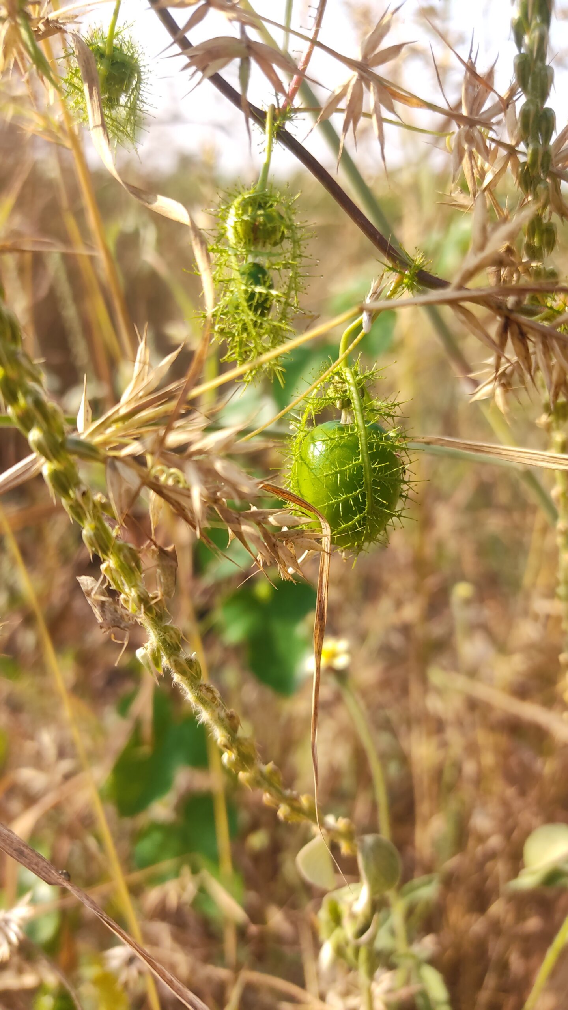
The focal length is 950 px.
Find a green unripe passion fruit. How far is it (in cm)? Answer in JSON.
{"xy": [346, 480], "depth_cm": 17.3}
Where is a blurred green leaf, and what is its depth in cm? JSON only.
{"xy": [155, 760], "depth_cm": 35.5}
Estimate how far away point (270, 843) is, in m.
0.426
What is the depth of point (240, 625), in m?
0.354
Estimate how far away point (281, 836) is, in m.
0.431
